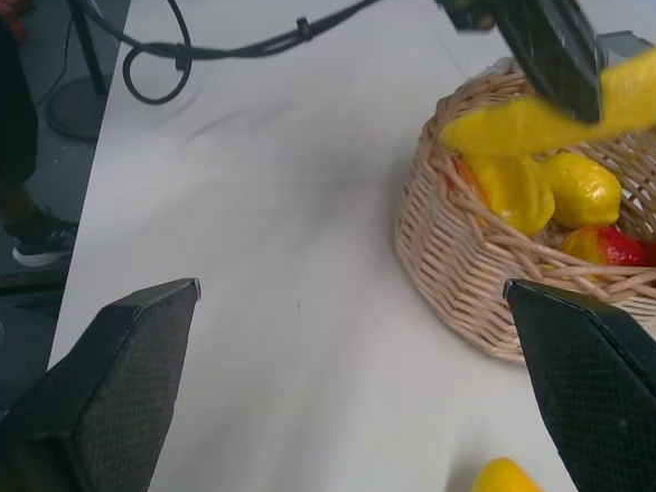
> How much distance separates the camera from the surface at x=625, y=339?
6.8 cm.
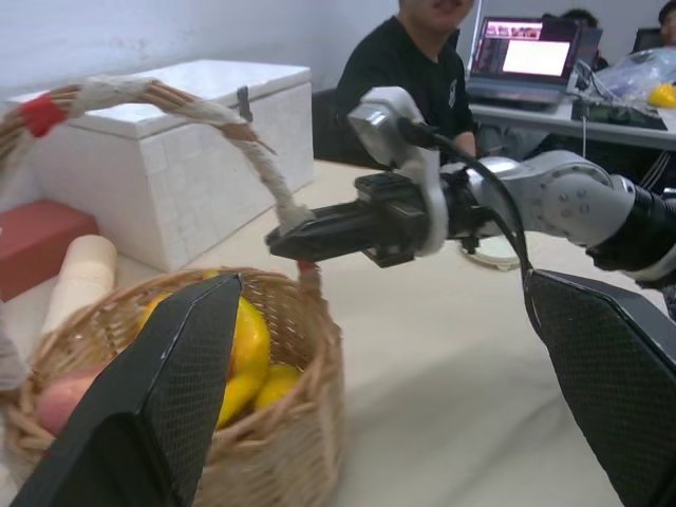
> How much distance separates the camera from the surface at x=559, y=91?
120.0 cm.
